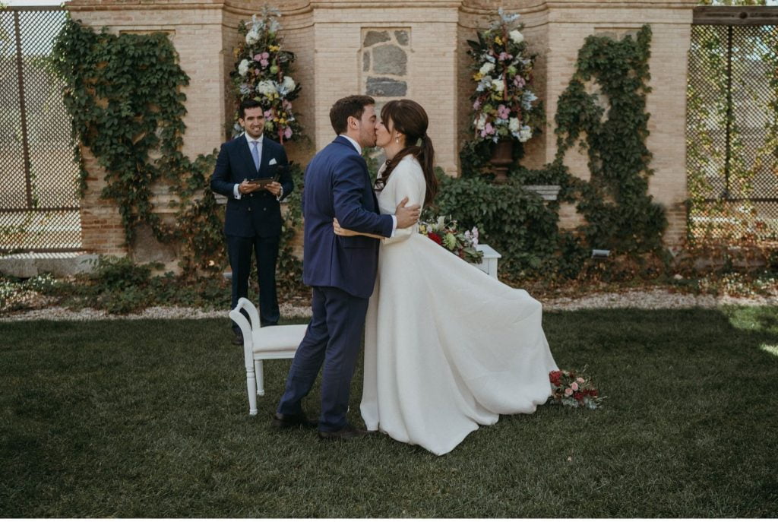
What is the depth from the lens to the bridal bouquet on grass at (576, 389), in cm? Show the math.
Edges: (551, 392), (603, 398)
True size across the line of sight ≈ 33.0 cm
Size in the image = √((603 − 551)² + (398 − 392)²) = 52 px
Focal length ≈ 750 px
Distance from the camera = focal length × true size / size in the image = 750 × 33.0 / 52 = 476.0 cm
